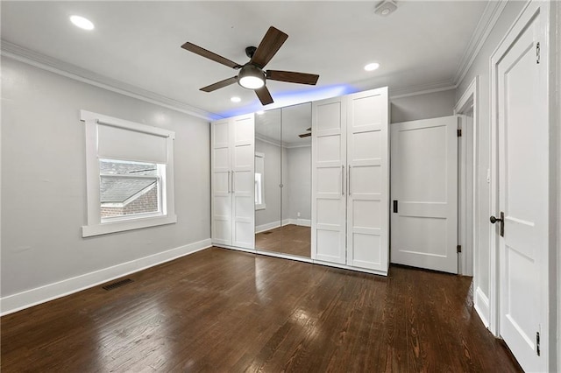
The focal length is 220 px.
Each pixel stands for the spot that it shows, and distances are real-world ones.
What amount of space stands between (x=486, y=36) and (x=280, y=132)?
275 centimetres

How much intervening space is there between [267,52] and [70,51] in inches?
87.9

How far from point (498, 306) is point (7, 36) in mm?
5111

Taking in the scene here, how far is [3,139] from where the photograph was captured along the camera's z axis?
229 cm

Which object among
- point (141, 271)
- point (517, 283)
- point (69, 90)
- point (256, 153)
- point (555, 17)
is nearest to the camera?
point (555, 17)

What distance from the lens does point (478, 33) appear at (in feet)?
6.99

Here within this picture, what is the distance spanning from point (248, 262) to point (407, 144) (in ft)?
10.3

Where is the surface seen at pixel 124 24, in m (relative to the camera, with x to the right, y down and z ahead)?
(-1.44, -1.50, 2.05)

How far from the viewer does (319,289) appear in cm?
274

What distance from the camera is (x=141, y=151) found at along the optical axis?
351 centimetres

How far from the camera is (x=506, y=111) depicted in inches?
68.4

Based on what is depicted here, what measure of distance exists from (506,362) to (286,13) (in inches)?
126

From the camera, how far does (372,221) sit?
3156 mm

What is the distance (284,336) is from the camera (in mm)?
1890

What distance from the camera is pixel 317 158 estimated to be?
3551 millimetres

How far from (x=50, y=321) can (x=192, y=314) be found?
4.39 ft

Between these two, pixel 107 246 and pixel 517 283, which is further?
pixel 107 246

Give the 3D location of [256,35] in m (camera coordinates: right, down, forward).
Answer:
(-0.24, -1.51, 2.22)

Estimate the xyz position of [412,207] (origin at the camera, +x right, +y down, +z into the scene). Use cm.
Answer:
(199, 31, 336)

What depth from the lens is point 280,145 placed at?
3969 millimetres

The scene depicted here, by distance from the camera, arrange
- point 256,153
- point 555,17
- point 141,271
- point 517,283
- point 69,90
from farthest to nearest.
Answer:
point 256,153
point 141,271
point 69,90
point 517,283
point 555,17

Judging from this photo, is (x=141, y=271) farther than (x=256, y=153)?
No

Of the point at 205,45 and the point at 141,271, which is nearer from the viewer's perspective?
the point at 205,45
